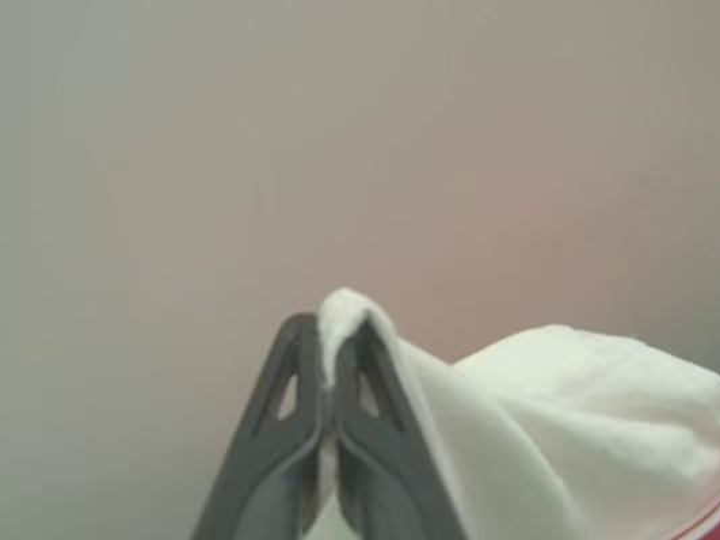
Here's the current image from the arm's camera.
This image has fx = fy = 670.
Q: what is distance of pixel (42, 504) to the camera
A. 81.7 cm
B. 55.3 cm
C. 37.4 cm
A: C.
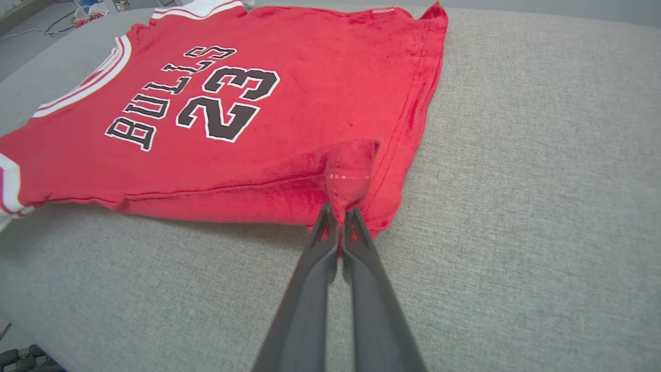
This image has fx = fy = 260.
Q: what is distance of pixel (211, 111) to the camera
A. 23.3 cm
B. 12.8 cm
C. 7.1 cm
D. 3.9 cm
A: A.
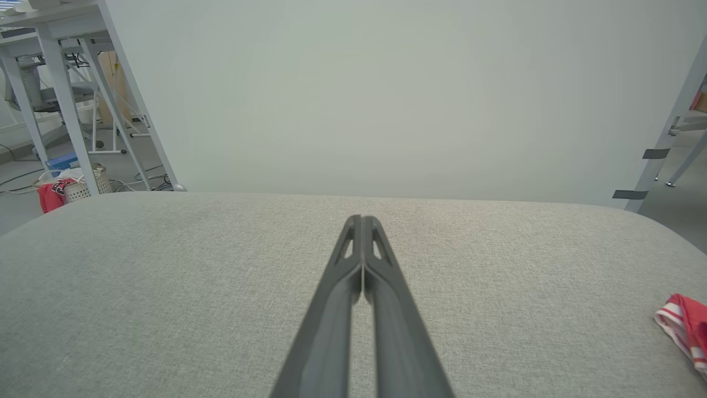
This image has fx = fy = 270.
Q: what is distance of pixel (165, 380) to the camera
A. 12.3 cm
B. 20.3 cm
A: B.
